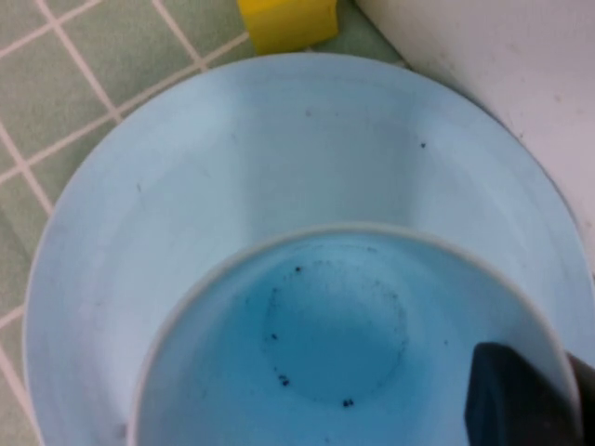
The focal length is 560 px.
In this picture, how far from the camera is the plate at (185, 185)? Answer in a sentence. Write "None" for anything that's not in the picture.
The plate at (185, 185) lies at roughly 8.8 inches from the camera.
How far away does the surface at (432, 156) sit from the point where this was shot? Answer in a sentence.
Along the camera's viewing axis, the surface at (432, 156) is 8.7 inches out.
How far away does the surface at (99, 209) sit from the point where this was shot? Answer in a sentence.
In this image, the depth of the surface at (99, 209) is roughly 8.4 inches.
